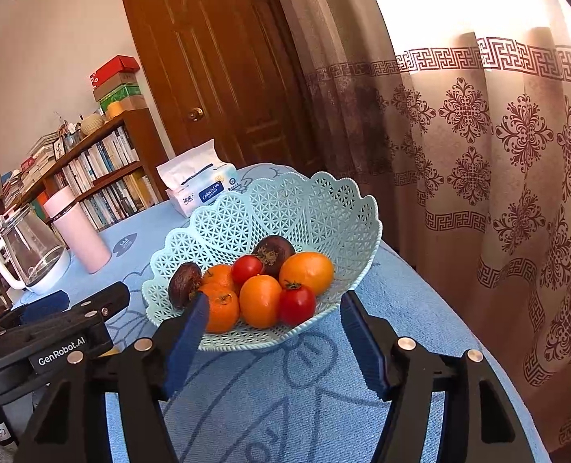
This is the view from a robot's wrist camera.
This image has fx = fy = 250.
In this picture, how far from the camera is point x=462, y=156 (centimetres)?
Depth: 44.7 centimetres.

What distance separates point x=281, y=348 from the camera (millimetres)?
Estimated at 170 millimetres.

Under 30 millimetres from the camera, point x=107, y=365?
no

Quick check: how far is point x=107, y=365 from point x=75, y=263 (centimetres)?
It comes to 53.9 centimetres.

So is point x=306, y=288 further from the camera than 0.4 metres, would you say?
no

